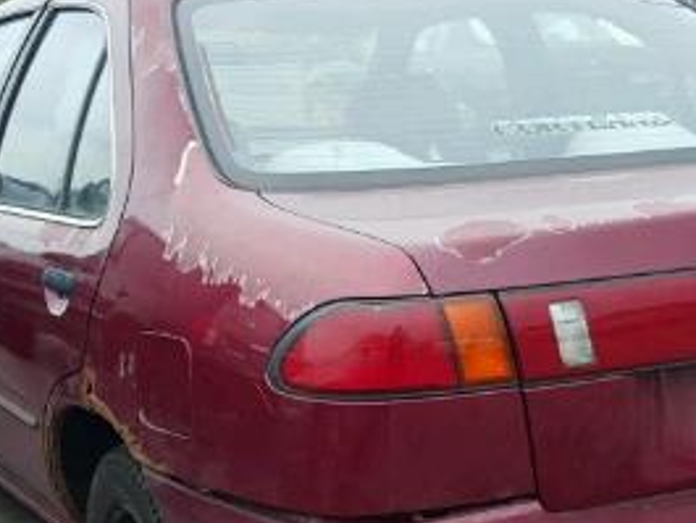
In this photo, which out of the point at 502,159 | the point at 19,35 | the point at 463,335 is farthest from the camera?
the point at 19,35

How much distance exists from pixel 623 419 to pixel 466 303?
0.34 metres

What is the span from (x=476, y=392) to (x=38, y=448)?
149 centimetres

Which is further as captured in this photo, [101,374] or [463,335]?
[101,374]

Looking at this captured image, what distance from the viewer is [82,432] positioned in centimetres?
359

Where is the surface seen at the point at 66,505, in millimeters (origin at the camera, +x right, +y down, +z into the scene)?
(-626, 548, 3736)

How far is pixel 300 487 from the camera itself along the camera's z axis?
105 inches

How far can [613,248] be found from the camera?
8.93ft

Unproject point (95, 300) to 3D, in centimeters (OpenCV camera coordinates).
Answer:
(-49, 8, 330)

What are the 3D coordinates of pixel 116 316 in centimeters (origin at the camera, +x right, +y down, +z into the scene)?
(-44, 11, 320)

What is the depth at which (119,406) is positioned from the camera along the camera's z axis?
125 inches

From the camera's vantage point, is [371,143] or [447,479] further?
[371,143]

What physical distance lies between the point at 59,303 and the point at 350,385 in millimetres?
1068

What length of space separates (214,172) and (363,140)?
317 millimetres

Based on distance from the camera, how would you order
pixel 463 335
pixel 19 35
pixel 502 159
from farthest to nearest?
pixel 19 35
pixel 502 159
pixel 463 335

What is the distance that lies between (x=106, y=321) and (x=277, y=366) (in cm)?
66

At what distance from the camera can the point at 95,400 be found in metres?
3.30

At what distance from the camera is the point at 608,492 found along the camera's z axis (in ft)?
8.89

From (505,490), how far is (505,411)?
0.45 feet

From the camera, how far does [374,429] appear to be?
2.61 metres

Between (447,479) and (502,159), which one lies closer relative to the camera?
(447,479)

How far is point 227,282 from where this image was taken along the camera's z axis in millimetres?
2843

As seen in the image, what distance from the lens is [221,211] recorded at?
2.98 metres
